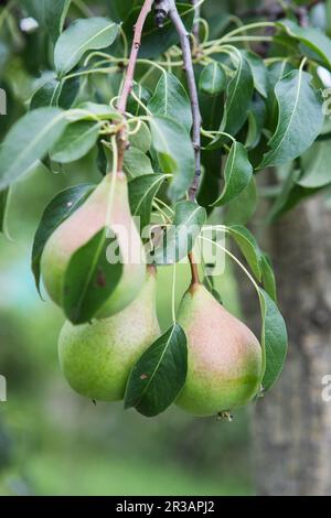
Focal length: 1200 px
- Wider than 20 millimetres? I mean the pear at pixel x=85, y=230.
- Yes.
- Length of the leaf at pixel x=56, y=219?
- 77 millimetres.
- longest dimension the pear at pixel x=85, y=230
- 87 millimetres.
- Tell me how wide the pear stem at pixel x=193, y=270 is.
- 4 millimetres.
